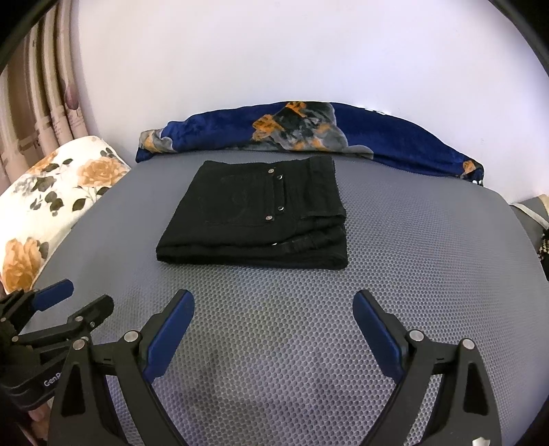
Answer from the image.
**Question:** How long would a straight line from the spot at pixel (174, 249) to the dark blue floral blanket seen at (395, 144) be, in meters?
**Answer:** 0.470 meters.

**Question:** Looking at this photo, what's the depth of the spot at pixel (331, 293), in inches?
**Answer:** 8.9 inches.

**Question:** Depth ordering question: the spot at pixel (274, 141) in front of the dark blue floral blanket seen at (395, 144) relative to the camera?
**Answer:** No.

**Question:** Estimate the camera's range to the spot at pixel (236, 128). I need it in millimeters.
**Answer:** 458 millimeters.

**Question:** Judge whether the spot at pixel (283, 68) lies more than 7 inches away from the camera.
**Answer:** Yes.

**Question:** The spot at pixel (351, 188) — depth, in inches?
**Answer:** 14.2 inches.

